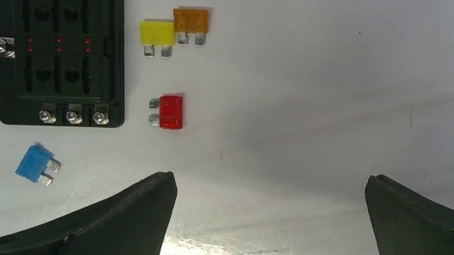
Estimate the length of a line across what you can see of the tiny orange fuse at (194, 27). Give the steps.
True size ≈ 1.9 cm
Endpoints: (174, 27), (208, 27)
Apparent size = 208 − 174 = 34 px
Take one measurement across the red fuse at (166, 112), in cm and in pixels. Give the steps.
True size ≈ 1.8 cm
Endpoints: (166, 95), (166, 128)
Apparent size = 128 − 95 = 33 px
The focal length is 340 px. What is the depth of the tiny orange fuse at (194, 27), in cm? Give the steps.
Depth = focal length × true size ÷ apparent size = 340 × 1.9 ÷ 34 = 19.0 cm
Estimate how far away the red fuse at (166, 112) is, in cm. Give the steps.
Depth = focal length × true size ÷ apparent size = 340 × 1.8 ÷ 33 = 18.5 cm
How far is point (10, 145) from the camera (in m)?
0.20
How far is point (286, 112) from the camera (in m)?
0.19
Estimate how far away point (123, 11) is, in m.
0.18
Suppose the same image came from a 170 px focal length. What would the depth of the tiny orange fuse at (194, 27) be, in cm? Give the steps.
Depth = focal length × true size ÷ apparent size = 170 × 1.9 ÷ 34 = 9.5 cm
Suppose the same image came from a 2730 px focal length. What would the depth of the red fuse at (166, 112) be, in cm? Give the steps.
Depth = focal length × true size ÷ apparent size = 2730 × 1.8 ÷ 33 = 148.9 cm
